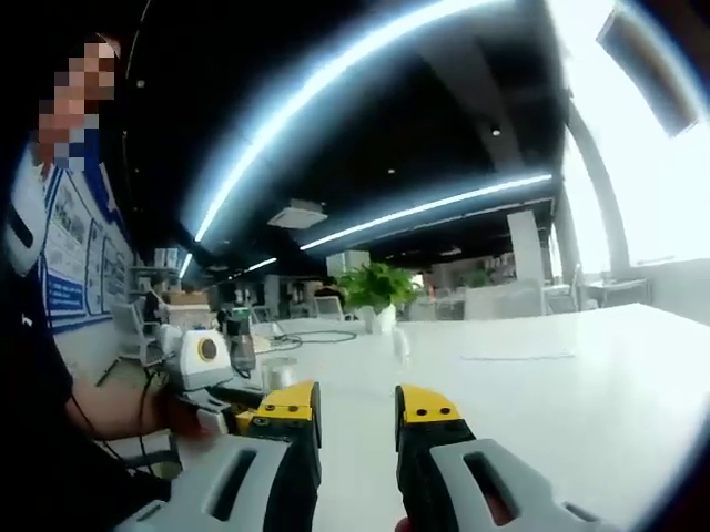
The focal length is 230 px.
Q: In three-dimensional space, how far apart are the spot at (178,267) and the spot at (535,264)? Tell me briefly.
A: roughly 27.4ft
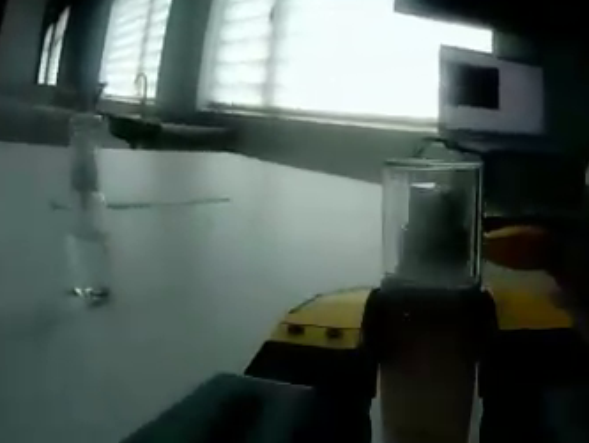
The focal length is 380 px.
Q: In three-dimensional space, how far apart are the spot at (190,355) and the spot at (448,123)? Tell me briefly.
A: roughly 2.8ft
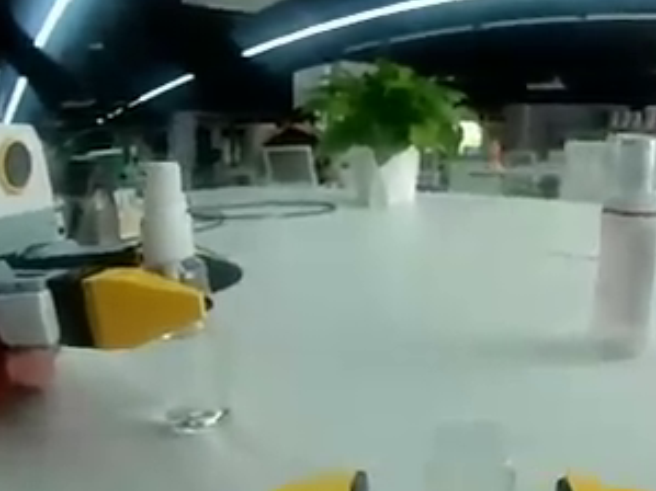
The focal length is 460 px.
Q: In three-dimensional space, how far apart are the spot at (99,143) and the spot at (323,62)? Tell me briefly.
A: roughly 10.4ft
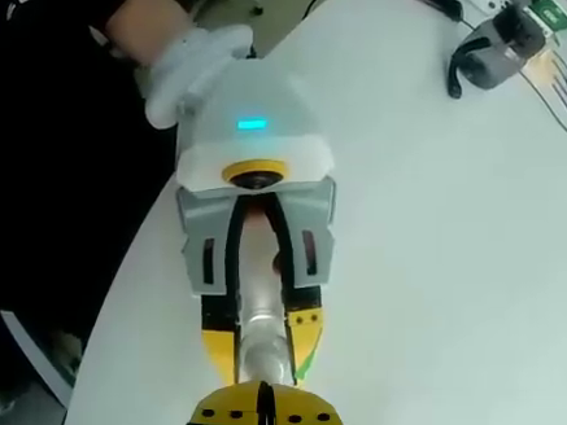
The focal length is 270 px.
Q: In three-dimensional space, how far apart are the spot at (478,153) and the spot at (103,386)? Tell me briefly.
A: roughly 1.6ft
